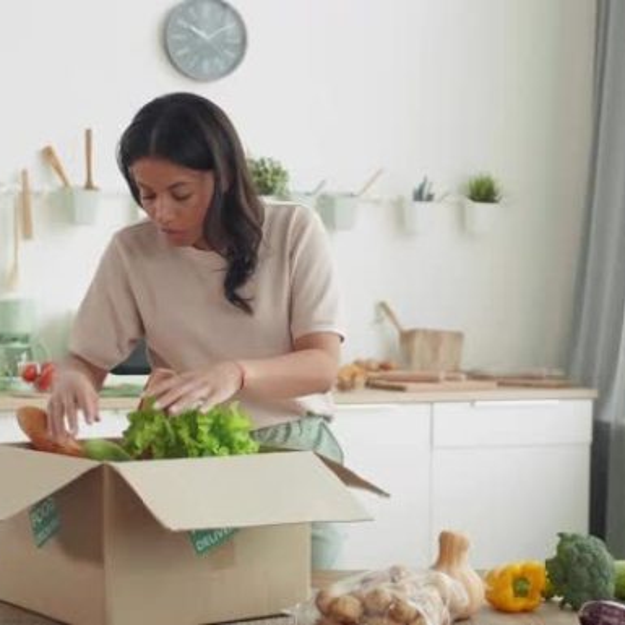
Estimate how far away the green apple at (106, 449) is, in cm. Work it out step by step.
Edges: (83, 450), (126, 450)
Real size ~ 5.1 cm
Size in pixels = 126 - 83 = 43 px
Focal length ~ 1550 px
Depth = focal length * real size / size in pixels = 1550 * 5.1 / 43 = 183.8 cm
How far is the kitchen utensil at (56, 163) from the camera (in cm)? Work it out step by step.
Edges: (45, 145), (68, 187)
Real size ~ 15.0 cm
Size in pixels = sqrt((68 - 45)**2 + (187 - 145)**2) = 48 px
Depth = focal length * real size / size in pixels = 1550 * 15.0 / 48 = 484.4 cm
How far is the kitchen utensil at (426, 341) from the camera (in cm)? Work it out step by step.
Edges: (377, 305), (464, 341)
Real size ~ 31.2 cm
Size in pixels = sqrt((464 - 377)**2 + (341 - 305)**2) = 94 px
Depth = focal length * real size / size in pixels = 1550 * 31.2 / 94 = 514.5 cm
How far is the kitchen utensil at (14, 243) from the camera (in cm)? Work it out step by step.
Edges: (19, 198), (10, 292)
Real size ~ 29.6 cm
Size in pixels = sqrt((19 - 10)**2 + (292 - 198)**2) = 94 px
Depth = focal length * real size / size in pixels = 1550 * 29.6 / 94 = 488.1 cm
